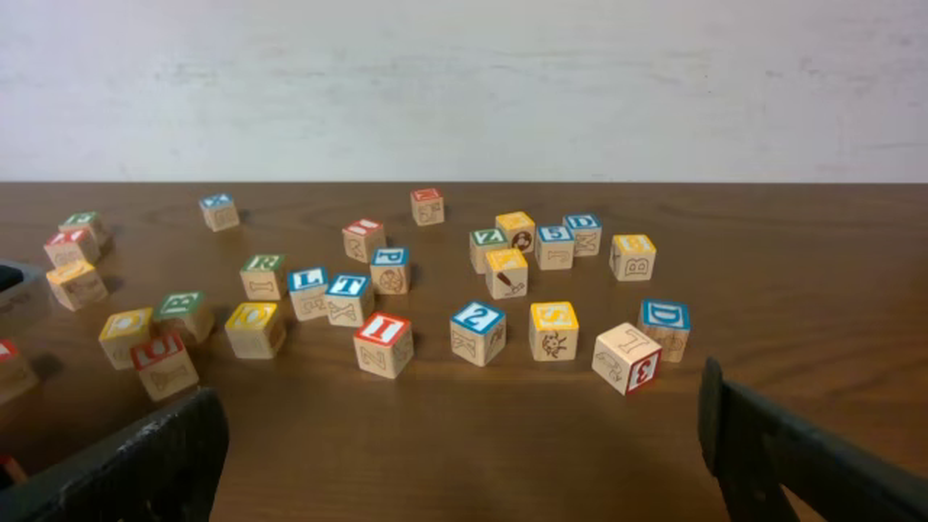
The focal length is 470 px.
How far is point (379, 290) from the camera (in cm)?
40.5
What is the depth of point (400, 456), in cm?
27.0
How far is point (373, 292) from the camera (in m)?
0.37
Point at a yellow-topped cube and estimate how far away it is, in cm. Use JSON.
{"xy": [553, 321], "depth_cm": 32.4}
